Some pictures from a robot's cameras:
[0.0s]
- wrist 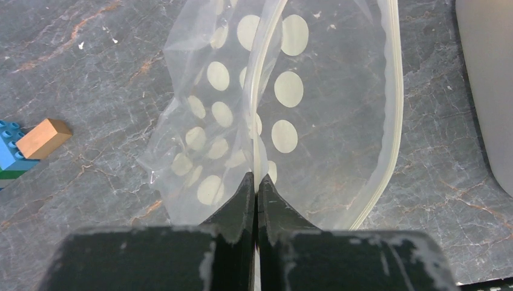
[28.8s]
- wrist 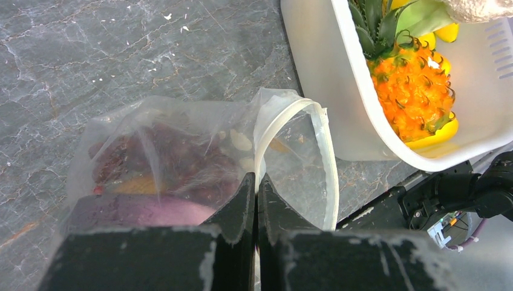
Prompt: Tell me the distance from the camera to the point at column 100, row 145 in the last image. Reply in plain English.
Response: The depth of the point at column 100, row 145 in the last image is 0.285m.

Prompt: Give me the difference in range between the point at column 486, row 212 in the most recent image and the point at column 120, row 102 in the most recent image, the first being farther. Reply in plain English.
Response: How much farther the point at column 486, row 212 in the most recent image is than the point at column 120, row 102 in the most recent image from the camera: 0.075m.

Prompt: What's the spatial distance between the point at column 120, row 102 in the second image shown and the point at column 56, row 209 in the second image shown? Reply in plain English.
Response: The direct distance between the point at column 120, row 102 in the second image shown and the point at column 56, row 209 in the second image shown works out to 0.129m.

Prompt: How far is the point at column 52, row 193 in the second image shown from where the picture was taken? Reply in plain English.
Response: Looking through the camera, the point at column 52, row 193 in the second image shown is about 0.265m away.

